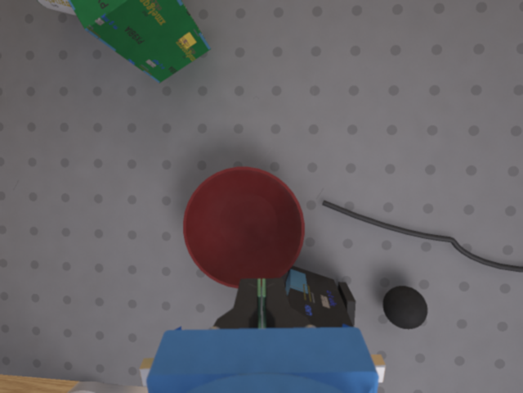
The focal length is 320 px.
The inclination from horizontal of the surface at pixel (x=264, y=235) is 2°.
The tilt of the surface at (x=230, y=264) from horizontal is 53°.
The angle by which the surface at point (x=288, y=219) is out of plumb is 41°.
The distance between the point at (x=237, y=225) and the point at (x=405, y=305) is 19.1 cm.
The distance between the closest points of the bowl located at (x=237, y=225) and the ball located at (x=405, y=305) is 10.5 cm.
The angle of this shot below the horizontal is 84°.
